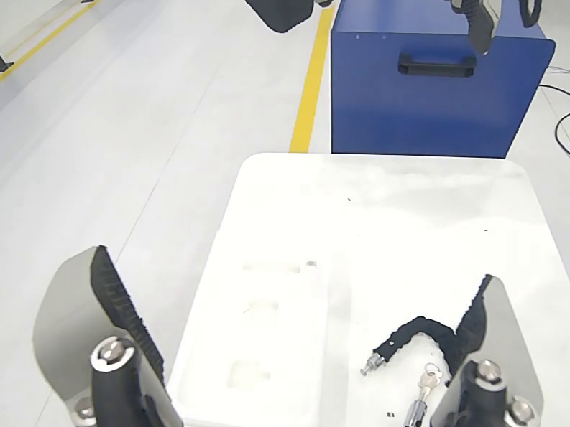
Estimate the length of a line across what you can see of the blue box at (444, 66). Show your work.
True size ≈ 39.8 cm
Opposite edges: (331, 66), (546, 66)
Size in pixels = 546 − 331 = 215 px
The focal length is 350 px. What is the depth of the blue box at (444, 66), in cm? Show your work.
Distance = focal length × true size ÷ size in pixels = 350 × 39.8 ÷ 215 = 64.8 cm
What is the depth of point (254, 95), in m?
2.04
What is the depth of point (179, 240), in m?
1.41
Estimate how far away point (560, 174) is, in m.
1.50
